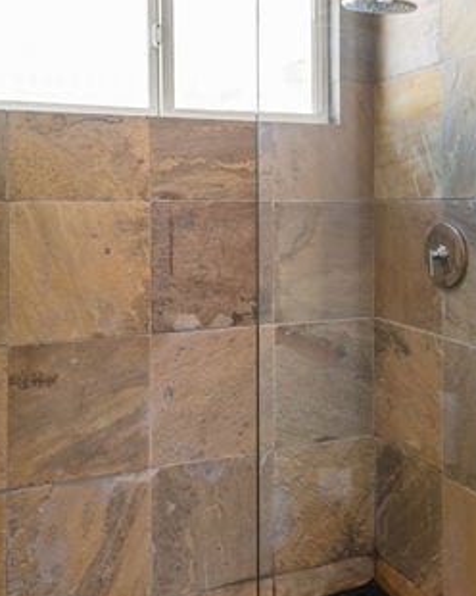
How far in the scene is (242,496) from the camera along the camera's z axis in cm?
269

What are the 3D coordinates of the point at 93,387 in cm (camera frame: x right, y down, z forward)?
(-45, 29, 257)

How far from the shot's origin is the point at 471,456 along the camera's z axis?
7.19 ft

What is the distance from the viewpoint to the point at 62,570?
8.30 ft

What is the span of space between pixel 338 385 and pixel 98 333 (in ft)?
2.55

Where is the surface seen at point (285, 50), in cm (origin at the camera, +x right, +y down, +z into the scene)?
(13, -66, 221)

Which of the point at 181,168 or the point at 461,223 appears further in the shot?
the point at 181,168

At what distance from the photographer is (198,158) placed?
2656 millimetres

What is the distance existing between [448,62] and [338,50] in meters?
0.31

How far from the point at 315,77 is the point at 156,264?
0.78 metres

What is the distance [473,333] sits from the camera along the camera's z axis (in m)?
2.19

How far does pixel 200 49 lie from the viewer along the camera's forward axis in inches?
107

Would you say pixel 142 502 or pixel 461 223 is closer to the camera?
pixel 461 223

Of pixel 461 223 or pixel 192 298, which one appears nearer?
pixel 461 223

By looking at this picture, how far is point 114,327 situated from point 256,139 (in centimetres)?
73

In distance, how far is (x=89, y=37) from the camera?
2692mm

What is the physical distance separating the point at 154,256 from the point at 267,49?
29.9 inches

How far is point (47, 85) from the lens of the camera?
8.64ft

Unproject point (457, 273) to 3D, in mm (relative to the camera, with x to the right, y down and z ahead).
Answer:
(623, -67, 2219)

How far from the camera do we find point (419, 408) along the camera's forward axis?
91.7 inches

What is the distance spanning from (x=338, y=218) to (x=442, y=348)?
49cm
